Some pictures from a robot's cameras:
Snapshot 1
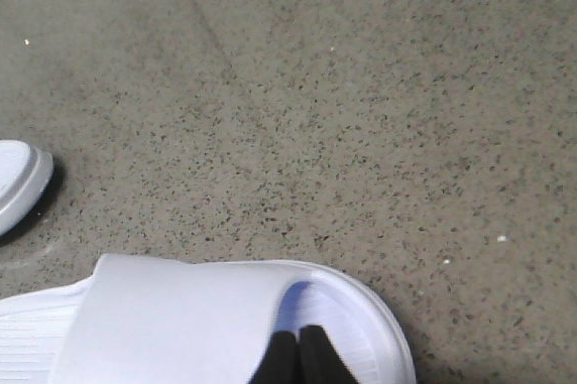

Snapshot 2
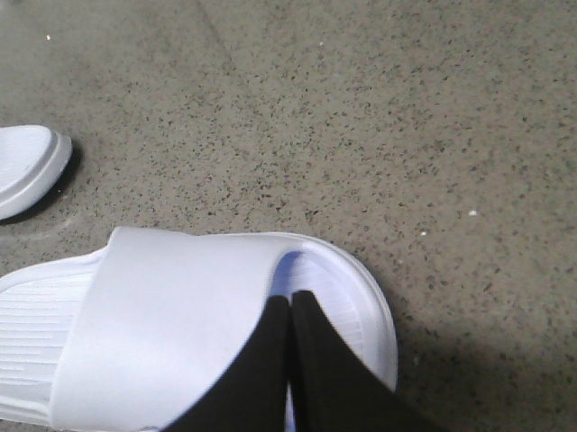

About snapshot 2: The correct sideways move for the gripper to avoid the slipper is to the right.
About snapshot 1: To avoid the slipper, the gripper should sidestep right.
